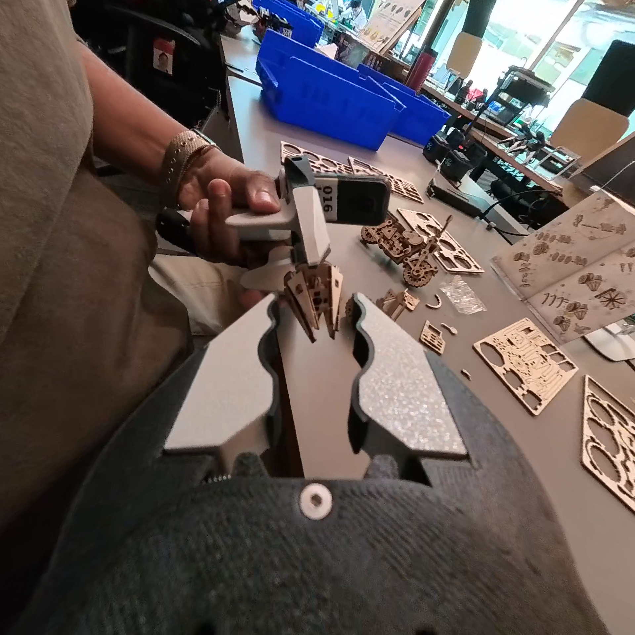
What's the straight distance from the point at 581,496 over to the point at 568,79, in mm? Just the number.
7513
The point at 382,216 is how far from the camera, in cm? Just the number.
26.0
